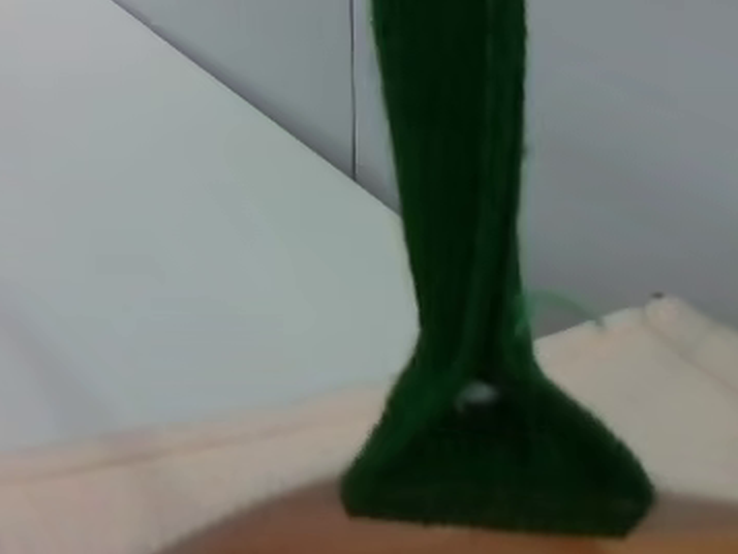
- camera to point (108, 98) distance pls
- About 0.545 meters.
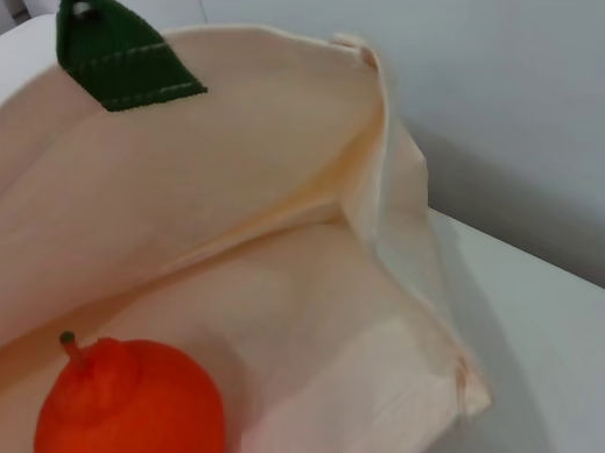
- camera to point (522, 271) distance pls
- About 0.387 meters.
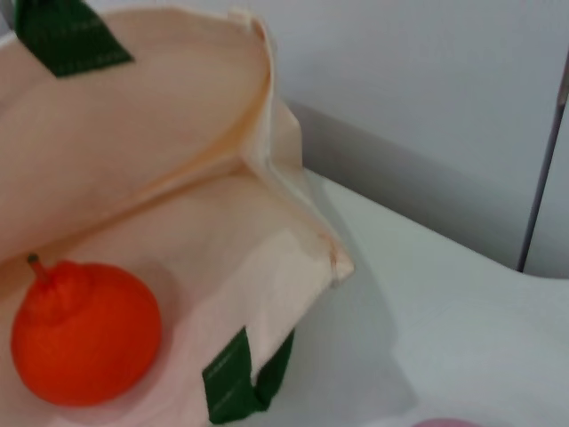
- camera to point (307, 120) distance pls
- About 0.461 meters.
